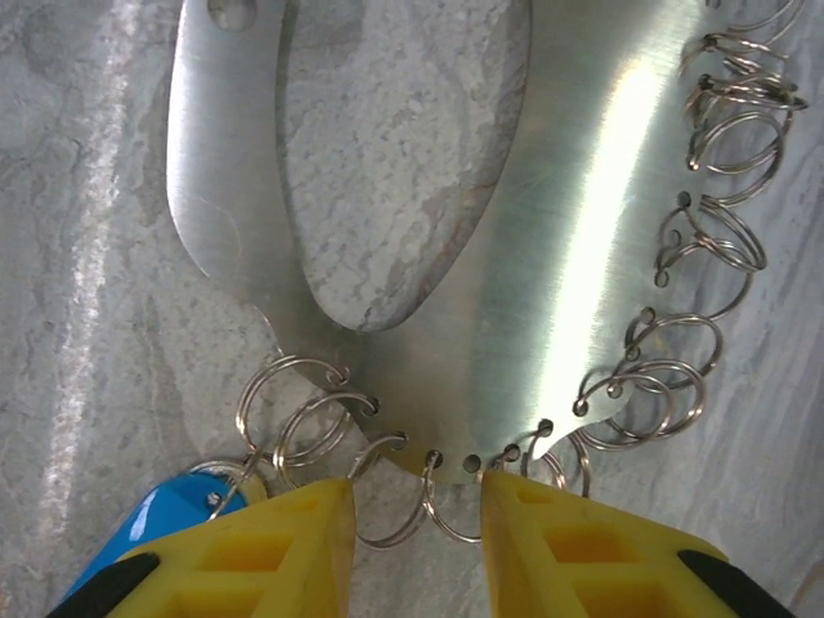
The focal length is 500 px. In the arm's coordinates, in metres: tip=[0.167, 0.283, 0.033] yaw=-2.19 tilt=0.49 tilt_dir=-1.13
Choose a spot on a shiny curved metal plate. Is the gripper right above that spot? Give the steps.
Shiny curved metal plate: pixel (531, 312)
Spot straight below the gripper: (397, 468)
Offset right in the picture ~ 0.032 m
Offset up in the picture ~ 0.034 m
Picture right, in the arm's axes = (cos(yaw), sin(yaw)) = (cos(-2.19), sin(-2.19)) = (-0.580, -0.814)
Picture up, in the arm's axes = (-sin(yaw), cos(yaw)) = (0.814, -0.580)
Move = offset right * picture right + offset up * picture up = 0.032 * (-0.580, -0.814) + 0.034 * (0.814, -0.580) = (0.009, -0.046) m
Target = tip + move = (0.167, 0.283) + (0.009, -0.046) = (0.176, 0.237) m
Distance to move = sqrt(0.009**2 + (-0.046)**2) = 0.047 m
Lined up (within 0.02 m)? 0.047 >= 0.02, so no
